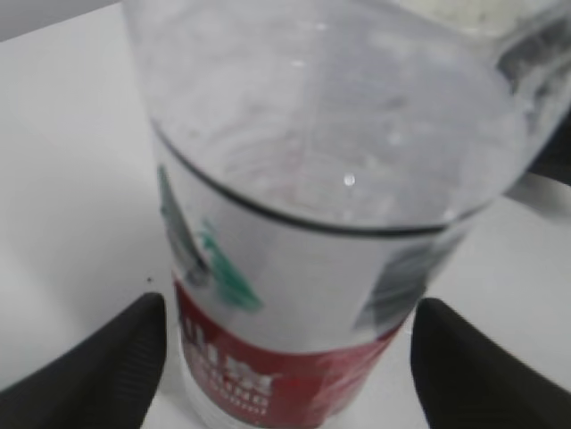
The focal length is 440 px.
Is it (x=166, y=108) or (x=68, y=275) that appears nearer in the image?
(x=68, y=275)

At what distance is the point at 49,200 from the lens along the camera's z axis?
0.212 meters

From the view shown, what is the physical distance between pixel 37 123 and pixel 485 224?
9.83 inches

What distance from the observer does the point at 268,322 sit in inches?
3.09

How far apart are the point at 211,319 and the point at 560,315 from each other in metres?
0.175

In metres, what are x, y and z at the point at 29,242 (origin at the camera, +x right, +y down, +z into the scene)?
(-0.112, 0.019, 0.195)

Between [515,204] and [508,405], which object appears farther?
[515,204]

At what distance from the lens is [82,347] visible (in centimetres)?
8.8

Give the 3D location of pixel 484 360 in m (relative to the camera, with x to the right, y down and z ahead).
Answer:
(0.039, 0.031, 0.087)

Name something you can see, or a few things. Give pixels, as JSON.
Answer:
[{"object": "bottle", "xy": [313, 223]}]

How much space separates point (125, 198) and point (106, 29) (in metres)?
0.177

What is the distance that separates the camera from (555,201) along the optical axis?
0.806 feet

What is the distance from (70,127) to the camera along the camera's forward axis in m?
0.250

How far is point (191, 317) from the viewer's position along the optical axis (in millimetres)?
94

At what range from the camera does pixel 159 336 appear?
112mm

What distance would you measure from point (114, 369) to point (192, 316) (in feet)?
0.057

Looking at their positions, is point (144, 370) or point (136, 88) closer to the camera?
point (144, 370)

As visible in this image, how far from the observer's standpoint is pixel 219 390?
11.0 cm
